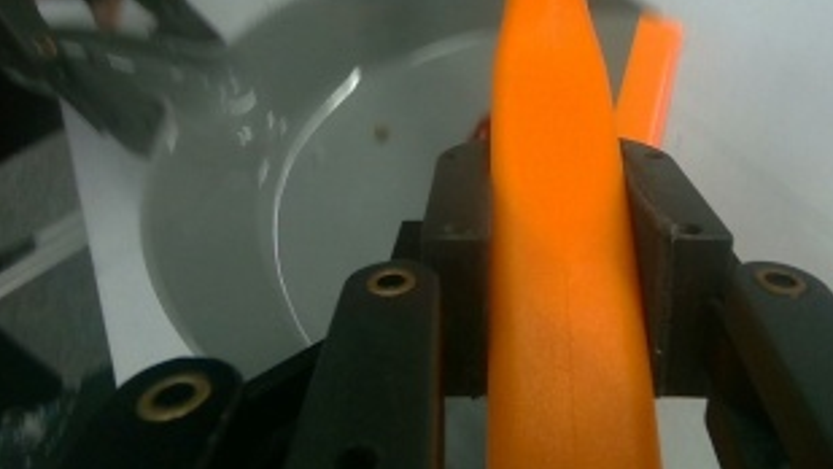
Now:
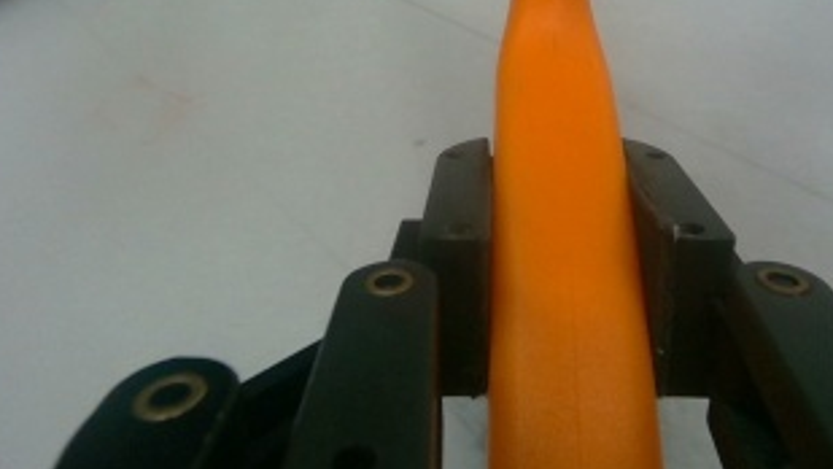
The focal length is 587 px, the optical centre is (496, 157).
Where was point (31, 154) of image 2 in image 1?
hidden
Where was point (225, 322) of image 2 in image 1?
out of view
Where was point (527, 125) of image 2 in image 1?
moved
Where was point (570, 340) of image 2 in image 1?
moved
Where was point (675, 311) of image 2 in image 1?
on the gripper
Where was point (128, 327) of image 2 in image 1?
out of view
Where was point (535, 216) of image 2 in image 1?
moved
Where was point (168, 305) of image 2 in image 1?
out of view
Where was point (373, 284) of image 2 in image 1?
on the gripper
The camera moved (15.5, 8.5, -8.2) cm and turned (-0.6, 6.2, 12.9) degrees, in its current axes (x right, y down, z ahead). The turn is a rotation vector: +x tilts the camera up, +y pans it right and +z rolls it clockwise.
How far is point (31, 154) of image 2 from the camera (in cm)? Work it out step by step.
Same point in image 1: hidden, so can't triangulate
Depth ≈ 24.0 cm
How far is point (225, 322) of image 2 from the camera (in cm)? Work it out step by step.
Same point in image 1: out of view, so can't triangulate
Depth ≈ 17.4 cm
